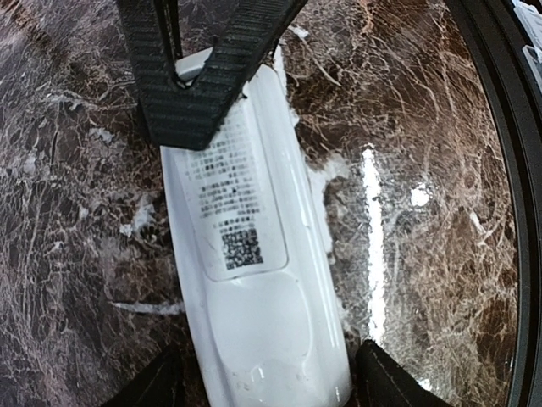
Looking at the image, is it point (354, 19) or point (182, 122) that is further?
point (354, 19)

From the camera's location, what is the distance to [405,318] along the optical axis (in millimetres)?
97

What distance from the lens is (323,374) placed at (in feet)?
0.261

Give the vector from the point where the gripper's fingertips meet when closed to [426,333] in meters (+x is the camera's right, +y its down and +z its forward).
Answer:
(0.062, -0.003, 0.002)

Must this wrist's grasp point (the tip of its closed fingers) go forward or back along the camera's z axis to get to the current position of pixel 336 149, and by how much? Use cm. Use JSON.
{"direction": "forward", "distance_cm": 2.0}

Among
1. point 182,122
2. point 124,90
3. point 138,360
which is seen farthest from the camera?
point 124,90

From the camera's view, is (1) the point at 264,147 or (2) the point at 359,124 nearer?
(1) the point at 264,147

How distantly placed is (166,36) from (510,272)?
0.523 ft

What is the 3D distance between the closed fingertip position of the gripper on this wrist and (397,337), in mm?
49

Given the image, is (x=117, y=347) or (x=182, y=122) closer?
(x=182, y=122)

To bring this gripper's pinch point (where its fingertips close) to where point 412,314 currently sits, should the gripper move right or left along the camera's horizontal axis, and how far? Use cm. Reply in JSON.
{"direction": "right", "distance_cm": 5.5}

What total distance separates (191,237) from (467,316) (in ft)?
0.372

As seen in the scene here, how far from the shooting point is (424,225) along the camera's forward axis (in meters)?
0.104

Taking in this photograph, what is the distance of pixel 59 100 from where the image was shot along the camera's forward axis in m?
0.127

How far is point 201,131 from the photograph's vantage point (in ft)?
0.223

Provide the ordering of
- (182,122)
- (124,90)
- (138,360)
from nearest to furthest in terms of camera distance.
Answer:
(182,122), (138,360), (124,90)

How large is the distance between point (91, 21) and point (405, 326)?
0.241 metres

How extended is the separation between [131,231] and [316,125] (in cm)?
8.7

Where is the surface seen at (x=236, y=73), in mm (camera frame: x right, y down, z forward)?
(-6, -30, 61)

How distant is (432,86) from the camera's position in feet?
0.389

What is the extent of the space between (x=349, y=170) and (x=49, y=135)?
149mm

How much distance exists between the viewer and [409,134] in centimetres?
11.3

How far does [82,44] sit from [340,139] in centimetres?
16.2

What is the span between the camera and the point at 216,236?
8.2cm

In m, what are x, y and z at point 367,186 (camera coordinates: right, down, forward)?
(0.041, -0.007, 0.109)

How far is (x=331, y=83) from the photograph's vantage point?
0.393ft

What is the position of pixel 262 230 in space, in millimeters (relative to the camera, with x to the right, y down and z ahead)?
(0, 7, 82)
